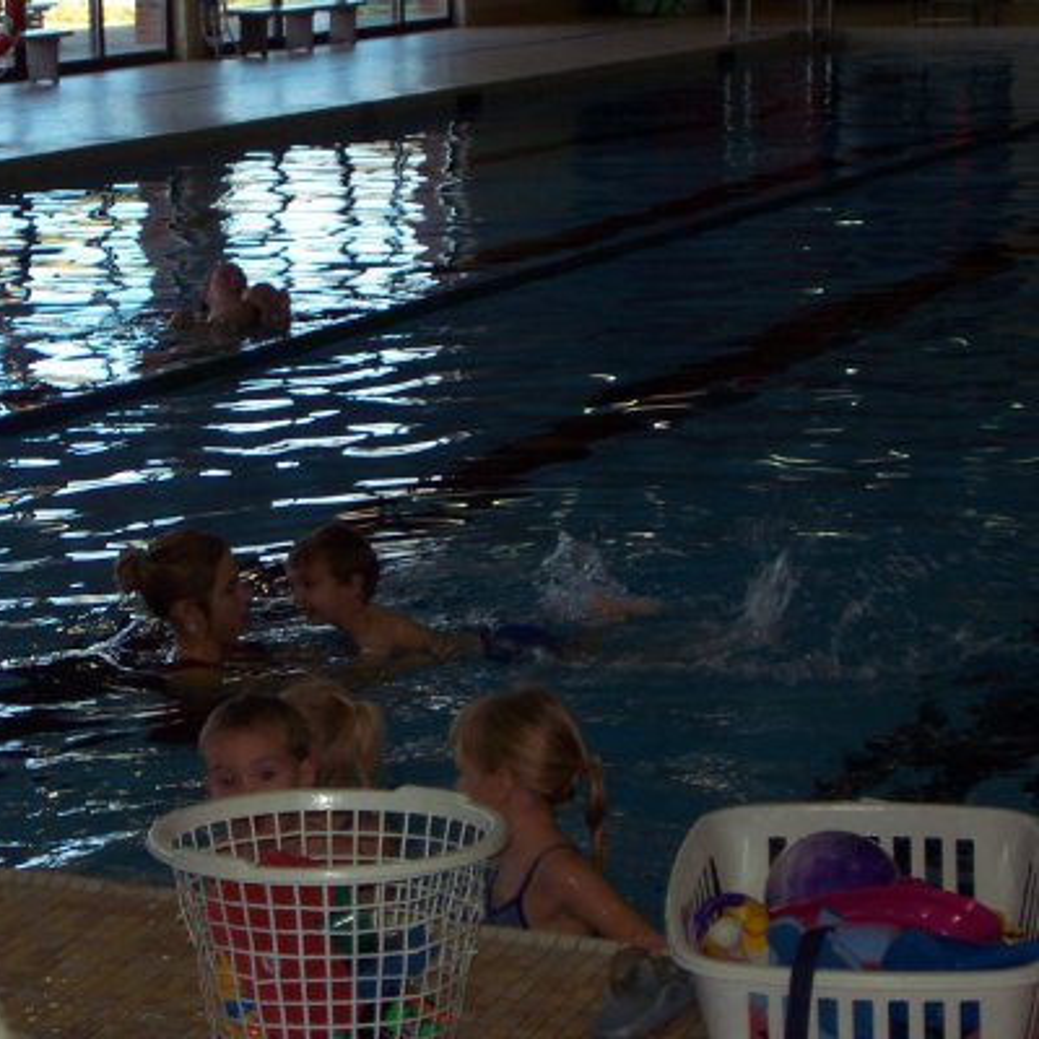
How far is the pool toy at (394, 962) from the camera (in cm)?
382.3
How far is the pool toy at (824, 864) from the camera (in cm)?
401.5
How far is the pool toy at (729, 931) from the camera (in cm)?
373.0
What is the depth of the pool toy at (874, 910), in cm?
379.6
